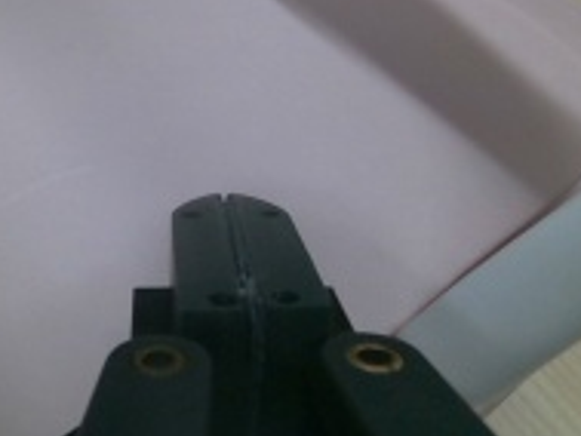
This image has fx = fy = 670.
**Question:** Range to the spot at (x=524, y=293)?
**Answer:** It's roughly 9.2 centimeters from the lens.

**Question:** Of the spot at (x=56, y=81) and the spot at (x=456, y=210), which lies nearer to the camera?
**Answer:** The spot at (x=456, y=210) is nearer the lens.

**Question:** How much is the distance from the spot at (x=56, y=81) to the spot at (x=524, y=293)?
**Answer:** About 10.2 centimeters, straight-line.

